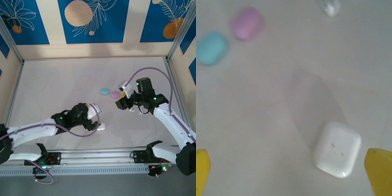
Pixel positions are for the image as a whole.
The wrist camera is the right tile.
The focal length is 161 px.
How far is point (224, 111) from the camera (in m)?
0.24
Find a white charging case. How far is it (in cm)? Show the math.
Pixel: (337, 149)
Opposite edges: (329, 173), (346, 124)
Span in the image = √((346 − 329)² + (173 − 124)²) = 52 px
Actual span ≈ 6.4 cm
Distance from the camera = focal length × actual span ÷ span in the image = 161 × 6.4 ÷ 52 = 19.8 cm
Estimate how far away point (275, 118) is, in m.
0.23
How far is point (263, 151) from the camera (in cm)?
21.1
